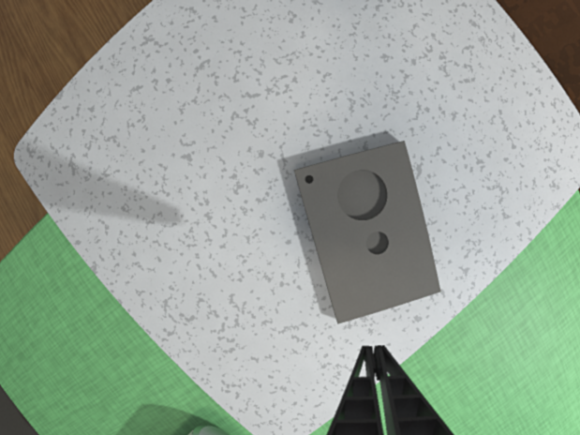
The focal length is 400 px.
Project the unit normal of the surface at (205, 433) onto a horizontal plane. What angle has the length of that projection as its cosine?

About 0°.

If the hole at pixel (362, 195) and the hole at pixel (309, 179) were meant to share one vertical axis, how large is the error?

About 0.039m.

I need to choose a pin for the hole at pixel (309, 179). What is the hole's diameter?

About 0.006m.

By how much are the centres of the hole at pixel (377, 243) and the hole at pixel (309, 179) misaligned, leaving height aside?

About 0.066m.

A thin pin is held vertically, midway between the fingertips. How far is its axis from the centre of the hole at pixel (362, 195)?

About 0.075m.

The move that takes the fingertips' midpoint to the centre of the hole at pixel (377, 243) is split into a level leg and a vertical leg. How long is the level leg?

About 0.046m.

